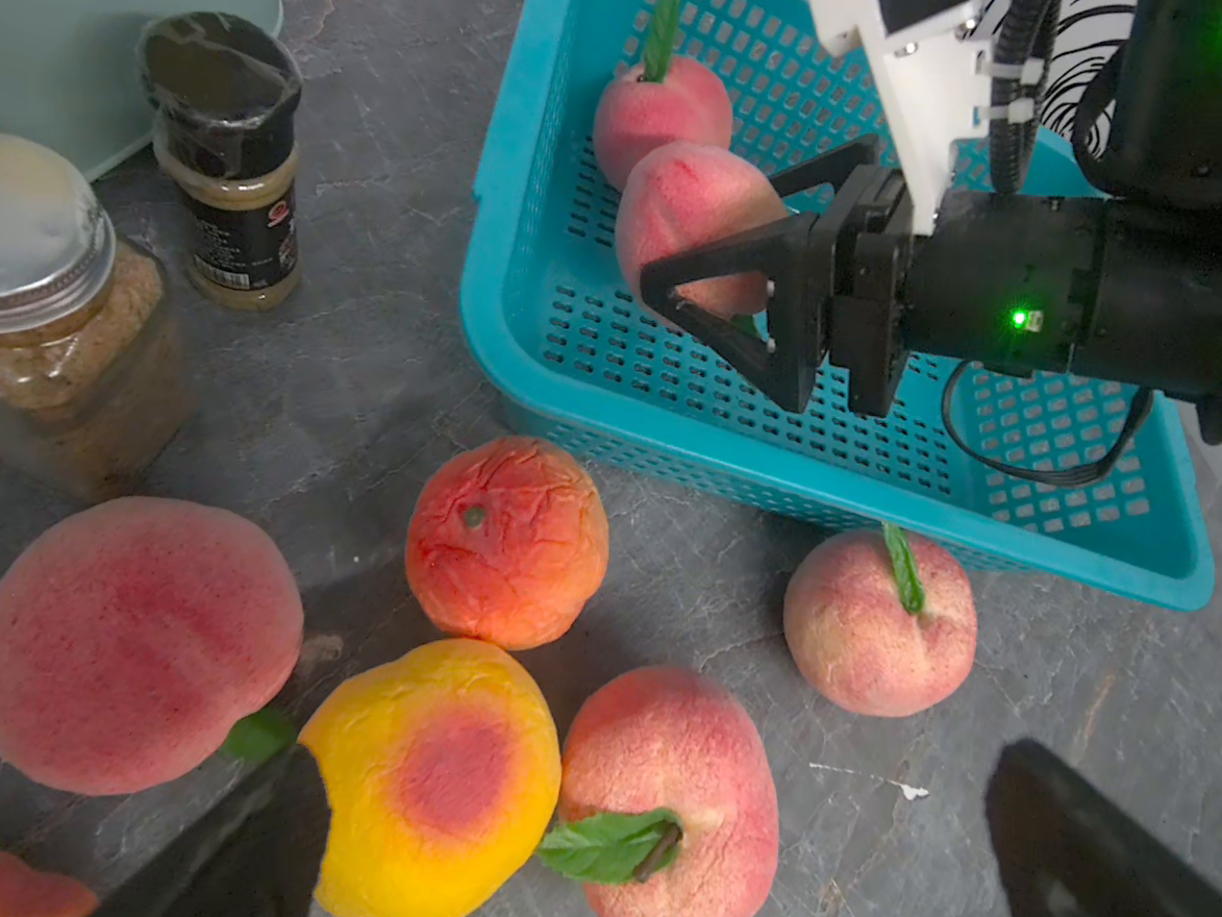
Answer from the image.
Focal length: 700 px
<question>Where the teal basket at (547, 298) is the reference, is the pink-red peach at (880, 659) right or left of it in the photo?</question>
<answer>right</answer>
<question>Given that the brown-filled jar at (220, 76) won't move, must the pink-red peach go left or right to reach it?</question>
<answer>left</answer>
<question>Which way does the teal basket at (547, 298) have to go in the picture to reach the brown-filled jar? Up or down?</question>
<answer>up</answer>
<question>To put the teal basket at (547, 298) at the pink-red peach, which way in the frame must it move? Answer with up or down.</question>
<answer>down</answer>
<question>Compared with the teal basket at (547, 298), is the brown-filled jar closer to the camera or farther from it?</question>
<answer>closer</answer>
